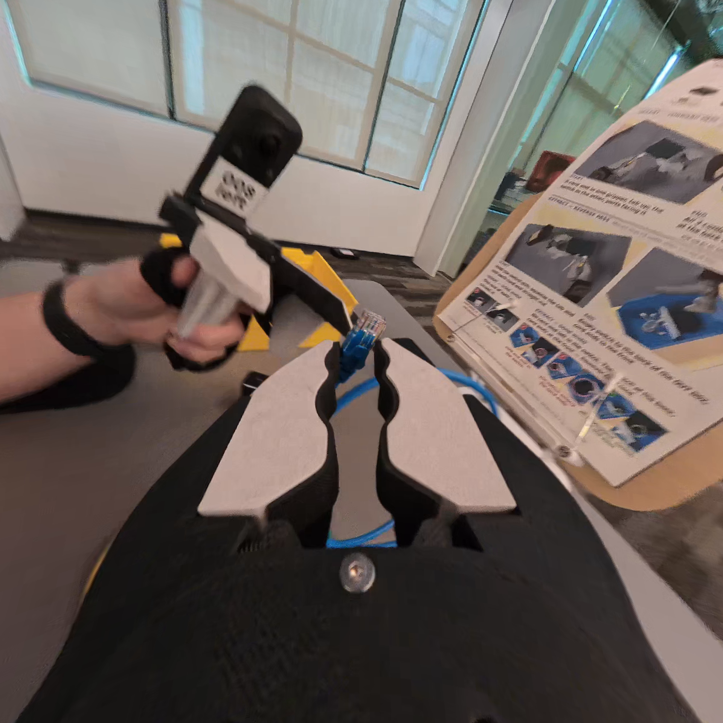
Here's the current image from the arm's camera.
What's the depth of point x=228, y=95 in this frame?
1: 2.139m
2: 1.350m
1

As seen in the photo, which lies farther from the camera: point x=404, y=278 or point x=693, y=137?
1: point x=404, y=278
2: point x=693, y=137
1

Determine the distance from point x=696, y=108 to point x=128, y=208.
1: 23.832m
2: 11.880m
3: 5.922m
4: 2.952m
4

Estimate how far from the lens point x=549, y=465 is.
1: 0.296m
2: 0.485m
2

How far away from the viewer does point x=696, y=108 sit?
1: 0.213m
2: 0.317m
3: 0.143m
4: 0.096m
2

